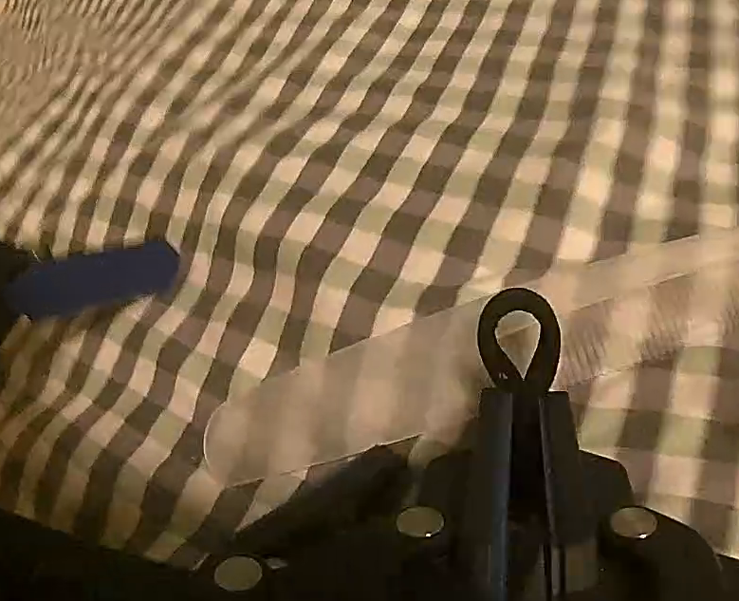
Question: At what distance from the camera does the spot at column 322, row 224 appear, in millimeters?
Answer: 163

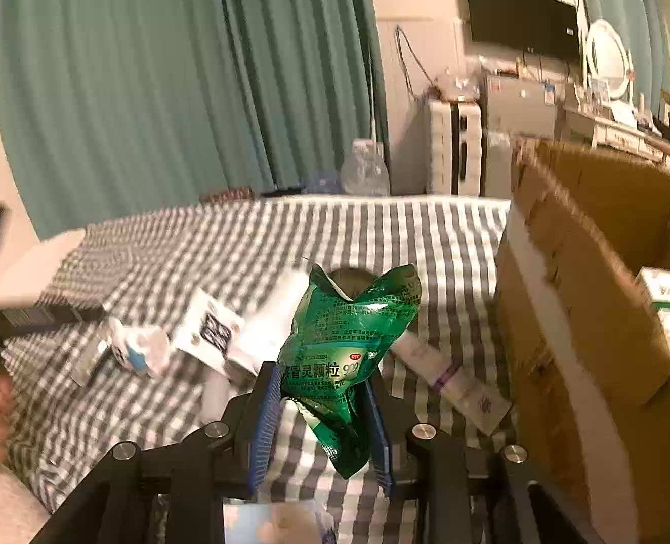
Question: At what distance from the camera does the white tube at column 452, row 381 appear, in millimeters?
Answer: 203

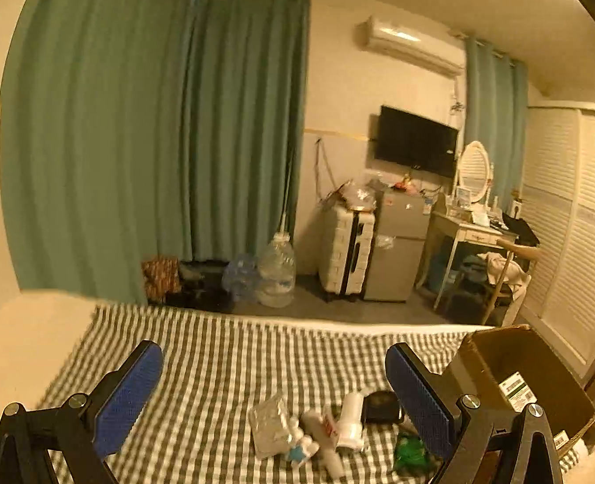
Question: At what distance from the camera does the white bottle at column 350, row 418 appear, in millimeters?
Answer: 328

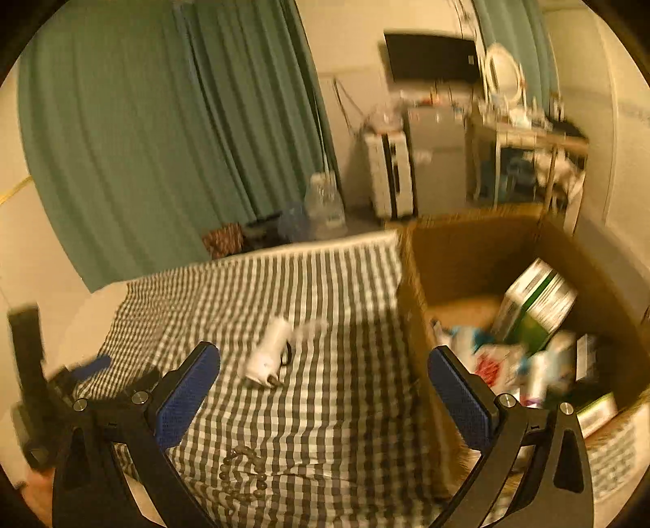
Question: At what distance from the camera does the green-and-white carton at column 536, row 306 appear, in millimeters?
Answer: 195

